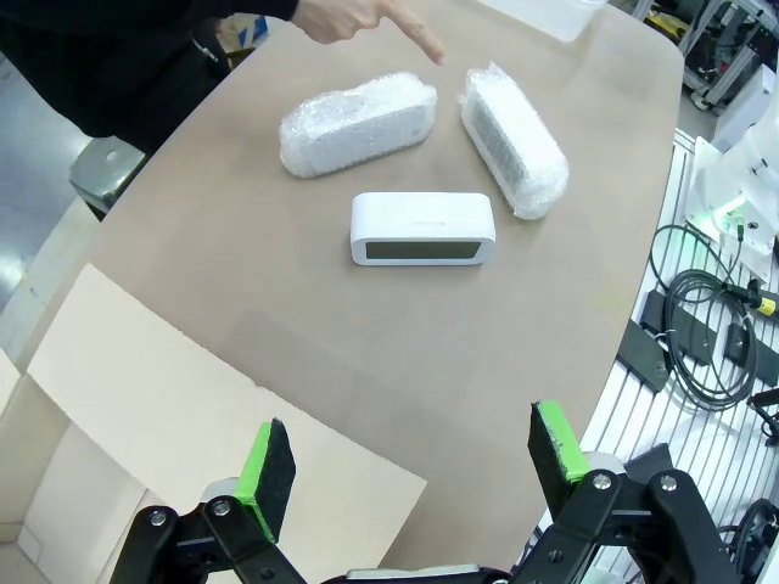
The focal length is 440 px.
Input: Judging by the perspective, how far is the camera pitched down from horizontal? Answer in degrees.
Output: About 72°.
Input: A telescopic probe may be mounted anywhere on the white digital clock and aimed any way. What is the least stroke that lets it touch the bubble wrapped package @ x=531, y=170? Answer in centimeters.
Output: About 4 cm.
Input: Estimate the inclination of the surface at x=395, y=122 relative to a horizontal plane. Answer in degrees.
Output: About 88°.
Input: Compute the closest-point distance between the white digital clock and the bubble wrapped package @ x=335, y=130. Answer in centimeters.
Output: About 7 cm.
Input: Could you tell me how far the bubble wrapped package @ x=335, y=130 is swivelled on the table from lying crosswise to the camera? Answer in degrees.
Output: About 24°.
